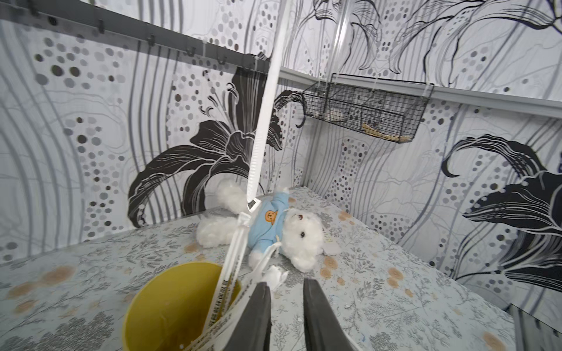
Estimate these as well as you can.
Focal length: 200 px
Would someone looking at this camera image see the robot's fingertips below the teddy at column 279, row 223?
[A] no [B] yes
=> B
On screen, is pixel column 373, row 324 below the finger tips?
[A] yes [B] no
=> A
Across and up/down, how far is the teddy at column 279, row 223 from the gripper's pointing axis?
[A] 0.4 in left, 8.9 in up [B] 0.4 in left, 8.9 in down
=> B
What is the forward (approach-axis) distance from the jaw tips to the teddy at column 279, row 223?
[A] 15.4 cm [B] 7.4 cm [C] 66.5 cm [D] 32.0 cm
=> D
